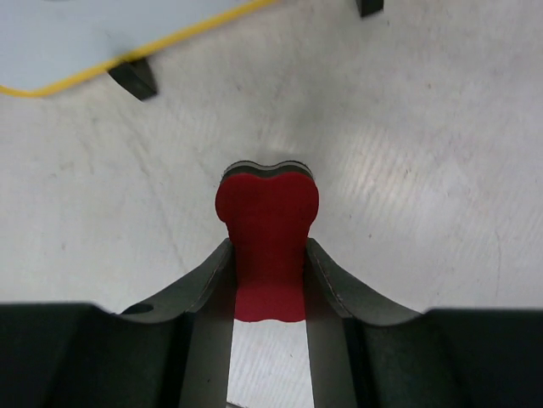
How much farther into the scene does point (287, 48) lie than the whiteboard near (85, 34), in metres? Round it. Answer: roughly 0.03 m
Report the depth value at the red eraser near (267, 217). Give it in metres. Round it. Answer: roughly 0.13 m
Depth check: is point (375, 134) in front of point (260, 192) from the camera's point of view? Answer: no
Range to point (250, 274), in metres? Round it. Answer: roughly 0.14 m
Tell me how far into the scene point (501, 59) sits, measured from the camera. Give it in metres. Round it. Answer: roughly 0.19 m
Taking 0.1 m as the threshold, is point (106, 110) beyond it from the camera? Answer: yes
